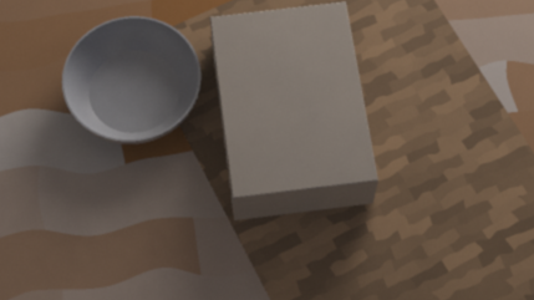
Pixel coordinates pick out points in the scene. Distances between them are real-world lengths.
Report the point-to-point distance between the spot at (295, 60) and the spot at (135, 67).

5.8 inches.

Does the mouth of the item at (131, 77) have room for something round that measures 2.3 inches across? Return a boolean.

True

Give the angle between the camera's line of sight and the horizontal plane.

68 deg.

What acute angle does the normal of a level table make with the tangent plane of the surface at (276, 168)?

90 deg.

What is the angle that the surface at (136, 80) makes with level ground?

0 deg.

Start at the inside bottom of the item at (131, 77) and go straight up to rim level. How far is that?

1.1 inches.

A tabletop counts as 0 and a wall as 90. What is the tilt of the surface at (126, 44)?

40 deg.

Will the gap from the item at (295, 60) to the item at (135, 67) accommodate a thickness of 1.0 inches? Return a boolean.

False

